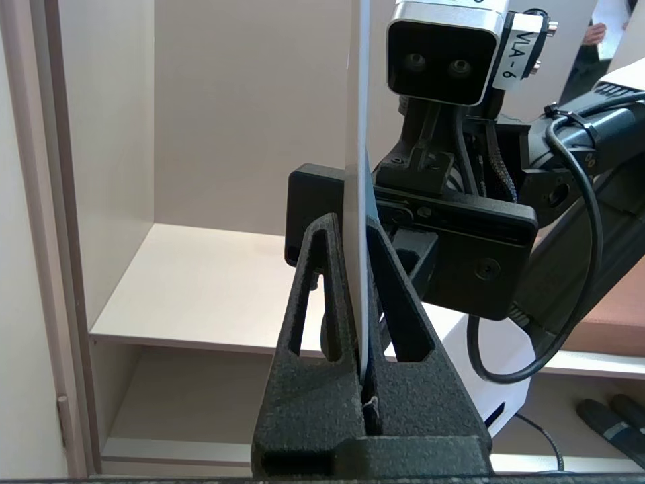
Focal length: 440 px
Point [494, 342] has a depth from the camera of 403mm.
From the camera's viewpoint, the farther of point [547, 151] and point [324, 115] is point [324, 115].
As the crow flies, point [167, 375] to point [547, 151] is 935mm.
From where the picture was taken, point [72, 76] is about 535mm away.
